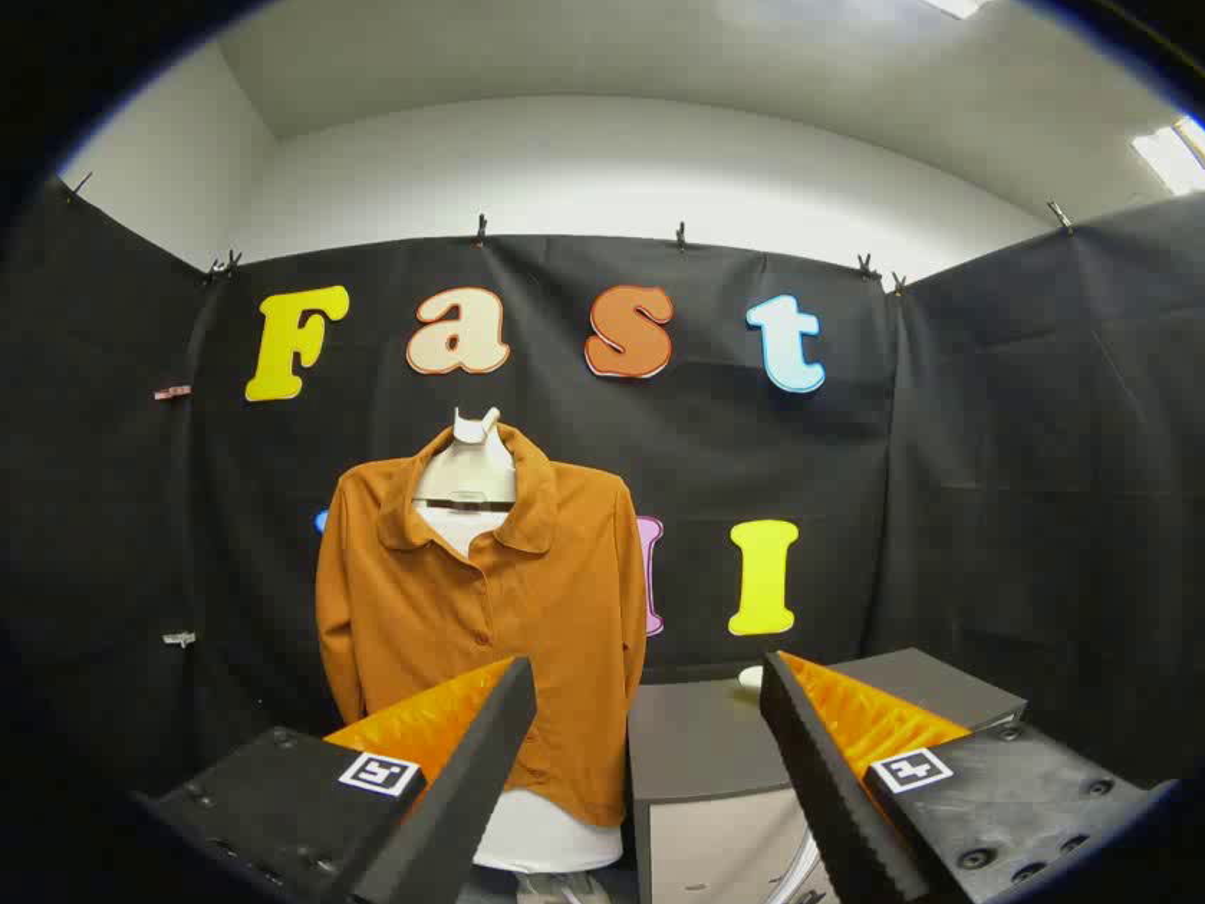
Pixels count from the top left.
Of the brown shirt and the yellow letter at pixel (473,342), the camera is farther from the yellow letter.
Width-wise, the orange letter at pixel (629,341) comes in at 16.2cm.
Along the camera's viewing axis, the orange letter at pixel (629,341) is 101.4cm out.
